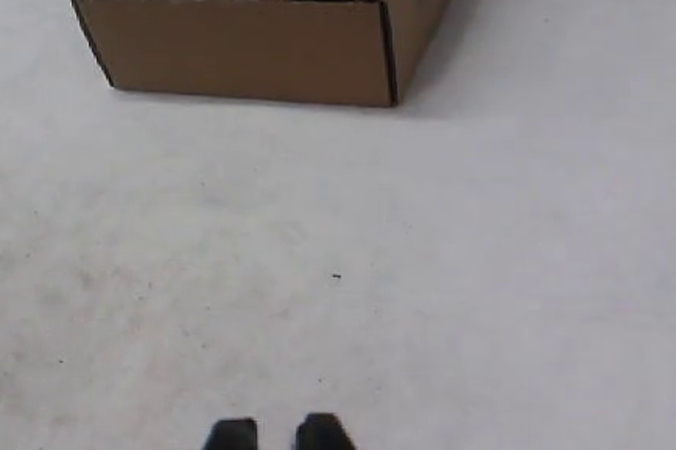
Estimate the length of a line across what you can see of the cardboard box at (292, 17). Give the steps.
Physical size ≈ 16.6 cm
Opposite edges: (77, 17), (440, 17)
Size in the image = 440 − 77 = 363 px
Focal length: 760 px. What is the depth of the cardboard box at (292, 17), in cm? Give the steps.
Depth = focal length × physical size / size in the image = 760 × 16.6 / 363 = 34.8 cm
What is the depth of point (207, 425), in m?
0.240
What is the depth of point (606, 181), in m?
0.274
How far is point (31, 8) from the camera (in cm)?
46.6
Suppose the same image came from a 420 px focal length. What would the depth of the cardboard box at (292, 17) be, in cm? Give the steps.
Depth = focal length × physical size / size in the image = 420 × 16.6 / 363 = 19.2 cm
